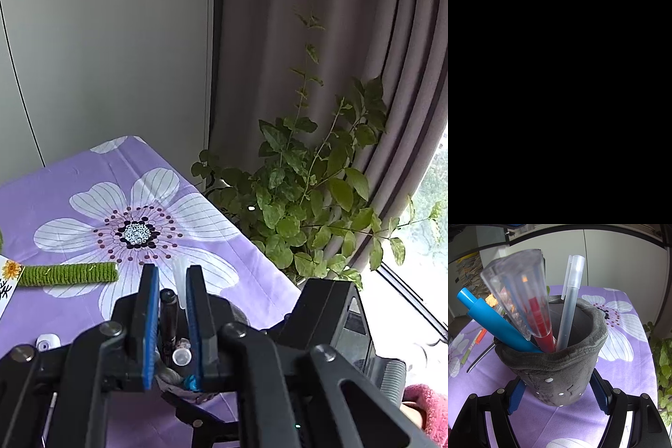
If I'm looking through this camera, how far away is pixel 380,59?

around 19.0 in

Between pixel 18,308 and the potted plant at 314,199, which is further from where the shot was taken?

the potted plant at 314,199

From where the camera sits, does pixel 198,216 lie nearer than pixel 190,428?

no

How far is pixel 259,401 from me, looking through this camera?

around 2.2 in

